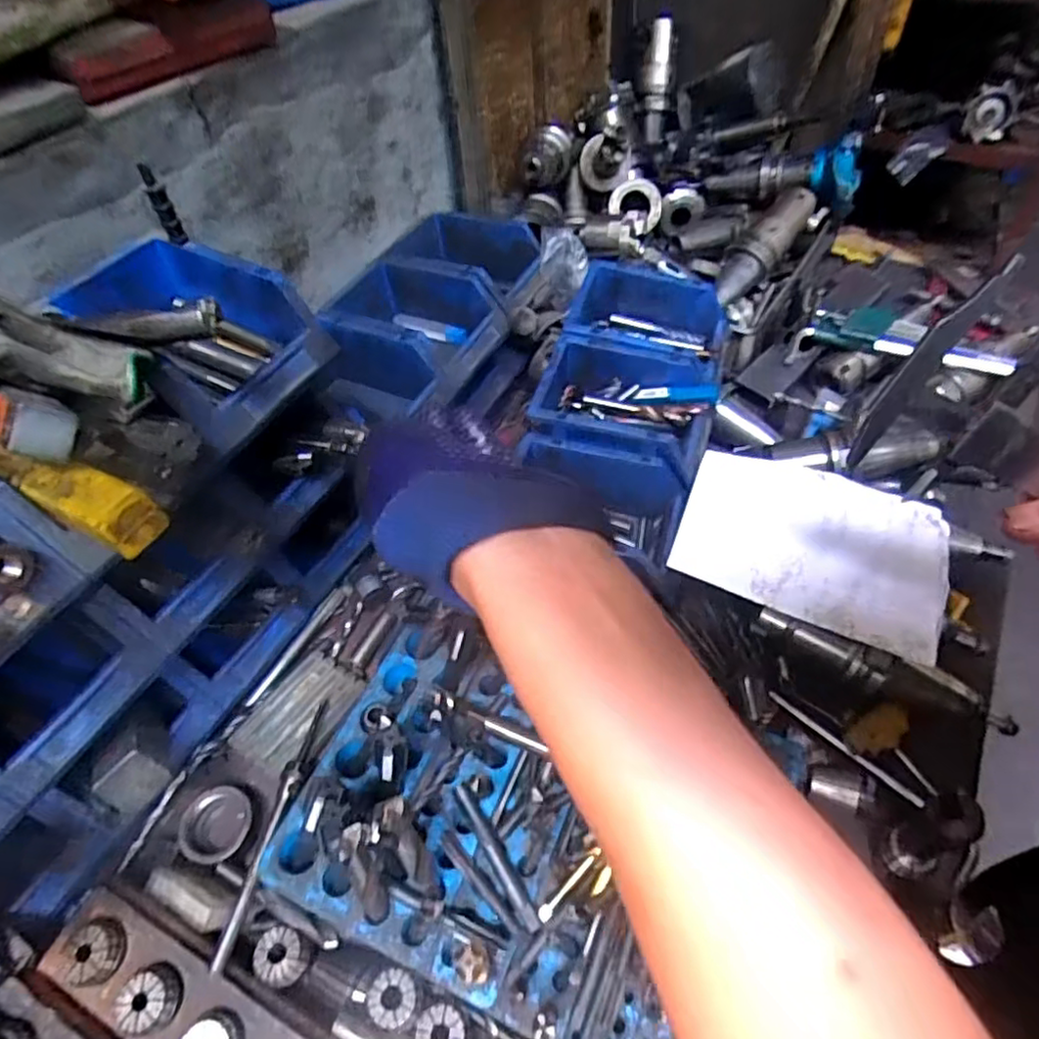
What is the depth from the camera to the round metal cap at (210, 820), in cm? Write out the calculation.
Edge pixels: (215, 786), (215, 864)
True size parallel to the image plane ≈ 5.5 cm
Apparent size = 864 - 786 = 78 px
Focal length ≈ 650 px
Distance = focal length × true size / apparent size = 650 × 5.5 / 78 = 45.8 cm
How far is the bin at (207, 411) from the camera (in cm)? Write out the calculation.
Edge pixels: (111, 258), (280, 406)
True size parallel to the image plane ≈ 14.9 cm
Apparent size = √((280 - 111)² + (406 - 258)²) = 225 px
Distance = focal length × true size / apparent size = 650 × 14.9 / 225 = 43.0 cm
